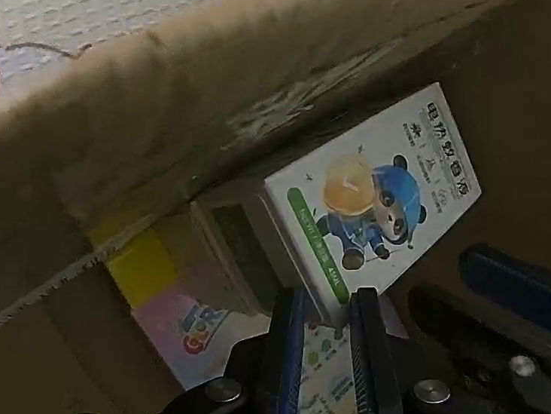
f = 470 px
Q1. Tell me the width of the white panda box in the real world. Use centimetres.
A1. 4.5 cm

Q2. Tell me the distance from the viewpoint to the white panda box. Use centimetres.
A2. 12.2 cm

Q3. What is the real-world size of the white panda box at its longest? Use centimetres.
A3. 9.2 cm

